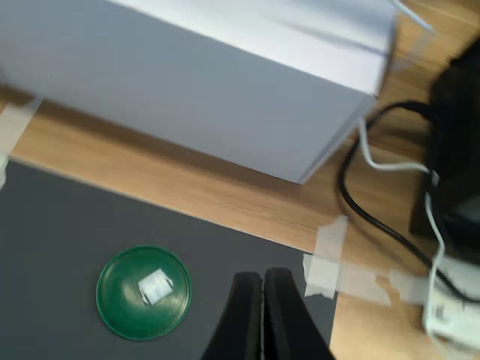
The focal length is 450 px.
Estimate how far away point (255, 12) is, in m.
0.35
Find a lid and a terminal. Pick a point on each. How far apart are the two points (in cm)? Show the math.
Lid: at (121, 316), depth: about 43.1 cm
Terminal: at (156, 285), depth: about 44.7 cm
Difference in the image plane: about 3.9 cm
Depth difference = 44.7 - 43.1 = 1.6 cm
Total distance = sqrt(difference in the image plane^2 + depth difference^2) = sqrt(3.9^2 + 1.6^2) = 4.2 cm
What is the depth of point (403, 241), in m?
0.50
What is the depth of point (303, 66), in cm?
33.6
